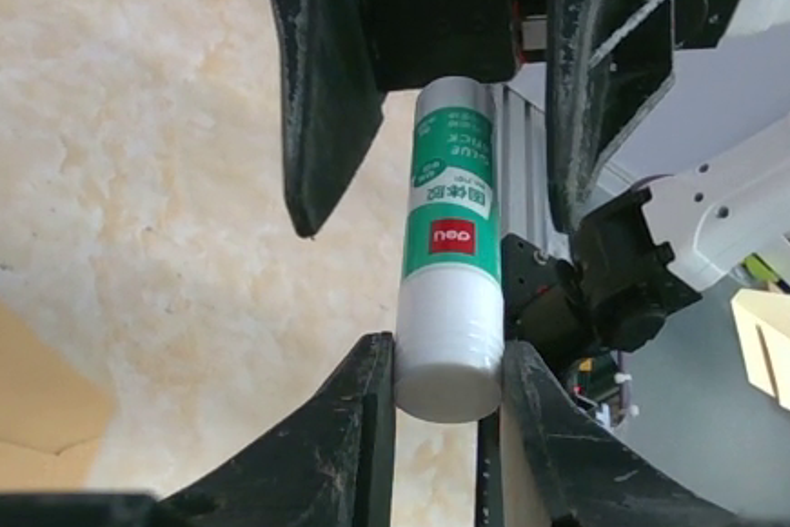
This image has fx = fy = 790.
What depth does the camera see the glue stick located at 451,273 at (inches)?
5.6 in
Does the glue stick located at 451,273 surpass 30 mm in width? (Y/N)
N
